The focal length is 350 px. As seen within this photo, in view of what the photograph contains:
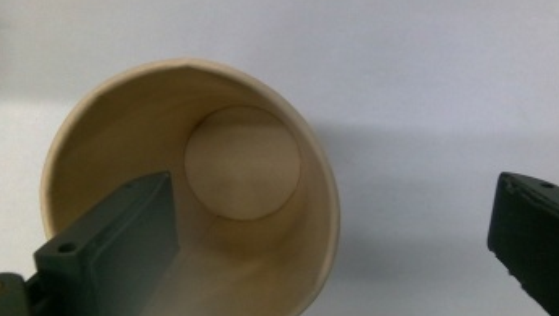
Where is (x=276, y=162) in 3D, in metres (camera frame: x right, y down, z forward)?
(-0.001, 0.002, 0.162)

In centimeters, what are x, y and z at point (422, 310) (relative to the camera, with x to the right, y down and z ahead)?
(7.2, 7.7, 17.2)

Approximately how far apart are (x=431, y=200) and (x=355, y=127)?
2.00 inches

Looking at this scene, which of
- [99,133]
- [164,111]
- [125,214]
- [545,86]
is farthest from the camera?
[545,86]

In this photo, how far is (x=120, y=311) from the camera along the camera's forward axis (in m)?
0.07

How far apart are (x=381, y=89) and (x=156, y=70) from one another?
0.11 m

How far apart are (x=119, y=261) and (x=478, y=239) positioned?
0.16 m

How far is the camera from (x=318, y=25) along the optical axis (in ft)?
0.51

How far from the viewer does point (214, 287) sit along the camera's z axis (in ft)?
0.37

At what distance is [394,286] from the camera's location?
0.561ft

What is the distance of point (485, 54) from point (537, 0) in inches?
1.21

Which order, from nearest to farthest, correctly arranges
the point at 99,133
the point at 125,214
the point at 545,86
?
1. the point at 125,214
2. the point at 99,133
3. the point at 545,86

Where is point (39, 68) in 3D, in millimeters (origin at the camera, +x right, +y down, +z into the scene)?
(-108, -40, 166)

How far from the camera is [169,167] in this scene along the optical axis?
149 millimetres

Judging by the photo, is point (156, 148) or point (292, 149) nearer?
point (156, 148)

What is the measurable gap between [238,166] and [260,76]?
4.2 cm

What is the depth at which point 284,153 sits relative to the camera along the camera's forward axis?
161 millimetres

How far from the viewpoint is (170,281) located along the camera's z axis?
0.10 m

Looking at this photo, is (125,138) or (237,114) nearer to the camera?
(125,138)

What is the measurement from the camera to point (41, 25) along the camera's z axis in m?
0.16

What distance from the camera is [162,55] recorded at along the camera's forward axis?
161 mm

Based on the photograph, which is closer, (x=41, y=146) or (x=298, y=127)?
(x=298, y=127)

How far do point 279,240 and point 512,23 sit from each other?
138 millimetres
